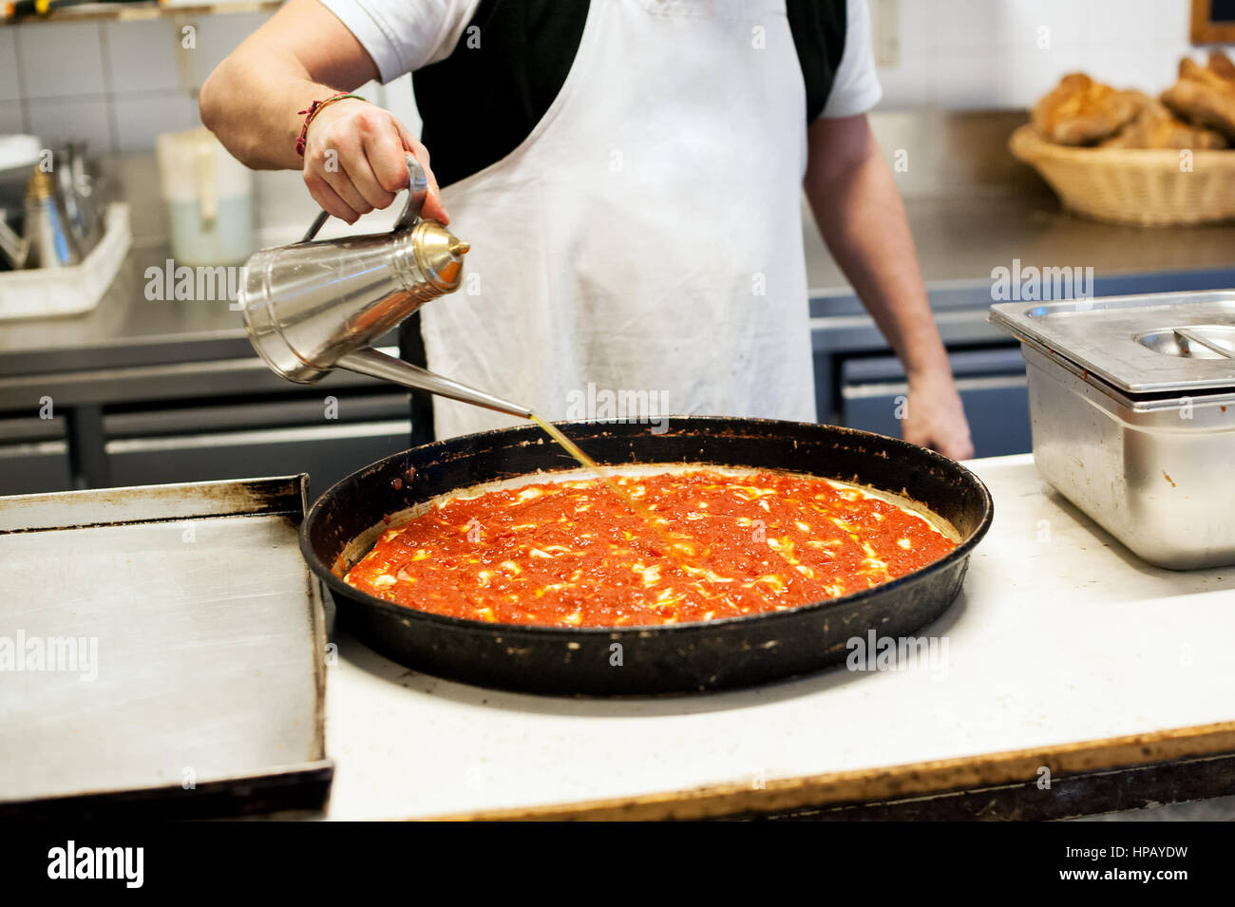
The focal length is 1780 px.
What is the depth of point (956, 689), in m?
1.173
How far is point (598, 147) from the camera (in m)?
1.682
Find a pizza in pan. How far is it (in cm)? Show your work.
Position in the image: (646, 548)
Edge pixels: (345, 577), (952, 538)
Apparent size = sqrt((952 - 345)**2 + (577 - 538)**2) = 608 px
True size ~ 47.0 cm
Distance from the camera = focal length * true size / apparent size = 1780 * 47.0 / 608 = 137.6 cm
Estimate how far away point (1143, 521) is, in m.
1.303
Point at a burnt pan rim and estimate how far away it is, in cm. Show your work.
Position in the image: (646, 629)
Edge pixels: (300, 549), (992, 515)
Apparent size = sqrt((992 - 300)**2 + (549 - 515)**2) = 693 px
True size ~ 46.9 cm
Distance from the camera = focal length * true size / apparent size = 1780 * 46.9 / 693 = 120.5 cm
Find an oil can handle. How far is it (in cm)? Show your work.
Position in the image: (408, 209)
Edge pixels: (300, 239), (427, 186)
Apparent size = sqrt((427 - 300)**2 + (239 - 186)**2) = 138 px
True size ~ 9.8 cm
Distance from the camera = focal length * true size / apparent size = 1780 * 9.8 / 138 = 126.4 cm
